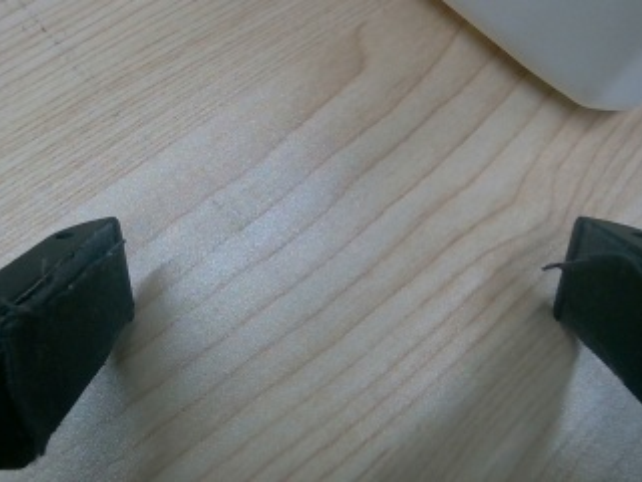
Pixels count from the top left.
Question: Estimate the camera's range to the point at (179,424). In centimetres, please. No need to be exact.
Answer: From the lens, the point at (179,424) is about 10 cm away.

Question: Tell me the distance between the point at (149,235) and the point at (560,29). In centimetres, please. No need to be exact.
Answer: The straight-line distance between the point at (149,235) and the point at (560,29) is 13 cm.

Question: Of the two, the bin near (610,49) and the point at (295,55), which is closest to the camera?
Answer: Checking the bin near (610,49) against the point at (295,55), the one with less depth is the bin near (610,49).

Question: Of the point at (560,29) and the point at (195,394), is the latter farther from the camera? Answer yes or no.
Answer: No.

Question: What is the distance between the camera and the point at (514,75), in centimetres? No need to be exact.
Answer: The estimated depth of the point at (514,75) from the camera is 15 cm.

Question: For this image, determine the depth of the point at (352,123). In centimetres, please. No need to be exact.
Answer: The camera's distance to the point at (352,123) comes out to 14 cm.

